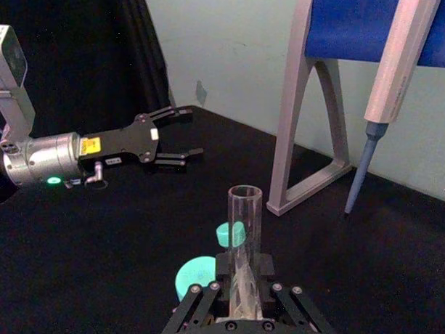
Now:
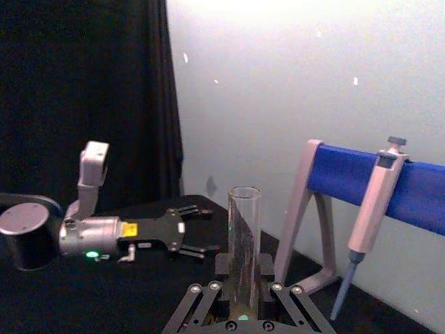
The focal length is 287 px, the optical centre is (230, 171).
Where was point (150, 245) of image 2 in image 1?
[120, 159]
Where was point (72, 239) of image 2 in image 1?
[22, 167]
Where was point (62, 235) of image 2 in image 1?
[7, 163]
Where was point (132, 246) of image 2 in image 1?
[98, 164]
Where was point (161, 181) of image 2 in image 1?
[147, 98]
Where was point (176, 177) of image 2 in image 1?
[163, 90]
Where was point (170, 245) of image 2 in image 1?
[143, 155]
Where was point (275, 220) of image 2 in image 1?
[275, 116]
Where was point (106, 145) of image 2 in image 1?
[6, 27]
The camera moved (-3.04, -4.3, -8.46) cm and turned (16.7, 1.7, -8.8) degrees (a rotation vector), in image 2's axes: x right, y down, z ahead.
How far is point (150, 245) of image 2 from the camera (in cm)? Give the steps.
In image 1: (120, 159)
Lens distortion: small
Without the rotation = (120, 159) rotated by (-16.7, -1.7, 8.8) degrees = (104, 226)
Shift in x = 104 - 150 = -46 px
Pixels from centre = 104 - 230 = -126 px
Depth = (focal length · move right - pixels from centre · move ahead) / shift = (287 · (-3.04) - (-126) · (-8.46)) / (-46) = (-872.48 - 1065.96) / (-46) = -1938.44 / (-46) = 42.1 cm
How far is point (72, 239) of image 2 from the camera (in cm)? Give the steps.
In image 1: (22, 167)
Lens distortion: small
Without the rotation = (22, 167) rotated by (-16.7, -1.7, 8.8) degrees = (0, 219)
Shift in x = 0 - 72 = -72 px
Pixels from centre = 0 - 230 = -230 px
Depth = (focal length · move right - pixels from centre · move ahead) / shift = (287 · (-3.04) - (-230) · (-8.46)) / (-72) = (-872.48 - 1945.8) / (-72) = -2818.28 / (-72) = 39.1 cm
